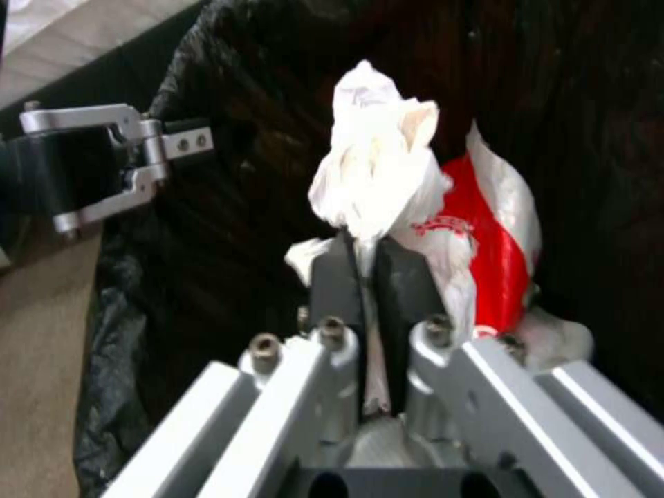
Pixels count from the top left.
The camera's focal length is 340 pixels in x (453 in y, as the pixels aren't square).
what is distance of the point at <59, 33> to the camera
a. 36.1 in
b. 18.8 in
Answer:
b
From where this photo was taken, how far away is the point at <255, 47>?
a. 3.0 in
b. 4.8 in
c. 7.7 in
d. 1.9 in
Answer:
c
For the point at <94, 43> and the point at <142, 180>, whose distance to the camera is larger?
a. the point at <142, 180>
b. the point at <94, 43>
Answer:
b
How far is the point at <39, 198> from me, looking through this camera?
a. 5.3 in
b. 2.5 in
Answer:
a
